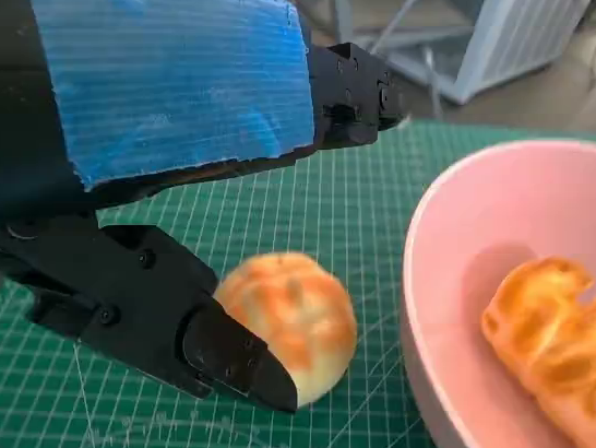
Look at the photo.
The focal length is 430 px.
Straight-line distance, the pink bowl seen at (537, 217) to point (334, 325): 13.2 cm.
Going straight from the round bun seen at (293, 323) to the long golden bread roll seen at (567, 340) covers 12.6 cm.
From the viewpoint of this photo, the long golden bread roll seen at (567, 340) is 19.0 cm away.
